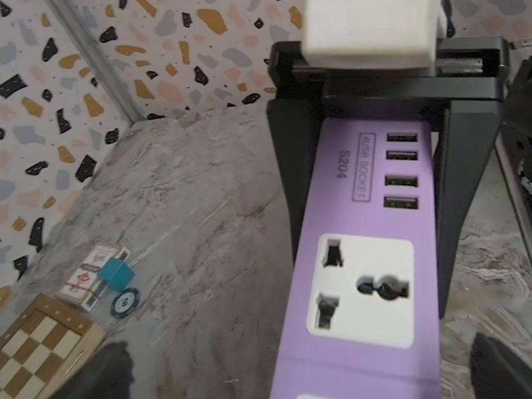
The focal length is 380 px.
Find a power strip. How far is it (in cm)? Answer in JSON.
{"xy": [356, 365], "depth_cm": 10.6}
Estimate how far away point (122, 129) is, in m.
0.858
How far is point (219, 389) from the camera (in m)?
0.390
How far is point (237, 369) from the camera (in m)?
0.400
